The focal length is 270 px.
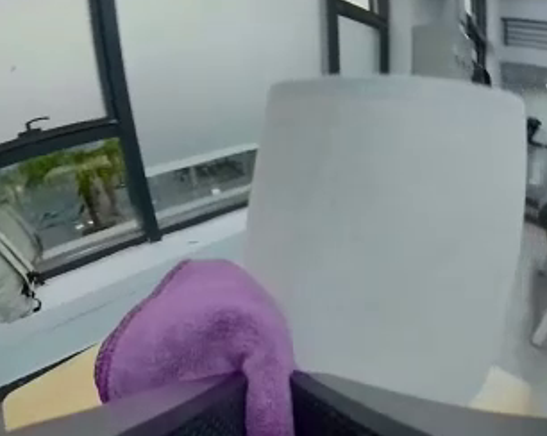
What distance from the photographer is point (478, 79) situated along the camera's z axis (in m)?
2.96

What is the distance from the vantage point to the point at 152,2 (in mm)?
1151

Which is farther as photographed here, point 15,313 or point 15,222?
point 15,222

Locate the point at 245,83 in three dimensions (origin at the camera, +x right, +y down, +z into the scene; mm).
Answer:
(-176, -890, 1679)

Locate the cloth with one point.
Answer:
(211, 352)

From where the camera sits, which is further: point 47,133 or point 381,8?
point 381,8

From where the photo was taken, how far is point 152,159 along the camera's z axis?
1430mm

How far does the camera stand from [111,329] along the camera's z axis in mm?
1170

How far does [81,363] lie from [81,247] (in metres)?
1.21

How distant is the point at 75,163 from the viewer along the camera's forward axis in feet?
3.86

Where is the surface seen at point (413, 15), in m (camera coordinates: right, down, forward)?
(1.423, -2.077, 2.246)

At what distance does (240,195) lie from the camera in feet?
6.32

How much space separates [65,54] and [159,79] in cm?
49.8

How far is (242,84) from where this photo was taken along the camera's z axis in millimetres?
1661

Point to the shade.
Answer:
(394, 231)

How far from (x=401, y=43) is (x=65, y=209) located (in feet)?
10.52

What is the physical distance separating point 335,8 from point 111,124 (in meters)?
1.95

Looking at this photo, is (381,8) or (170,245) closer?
(170,245)

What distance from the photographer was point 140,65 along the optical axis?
122.5 centimetres
